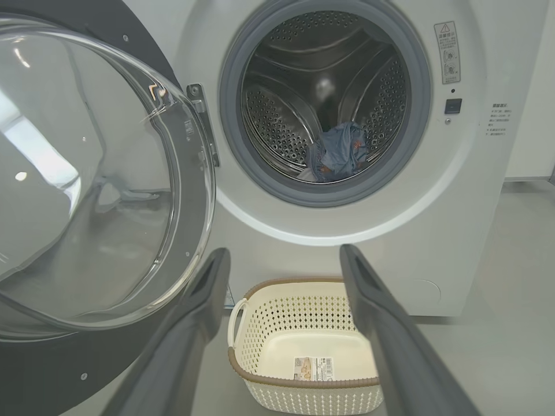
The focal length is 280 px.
pixel (30, 182) depth from viewpoint (cm) ... 23.4
sensor-to-pixel (434, 171) distance (cm) ... 48.7
farthest of pixel (235, 107) and pixel (37, 115) ... pixel (235, 107)
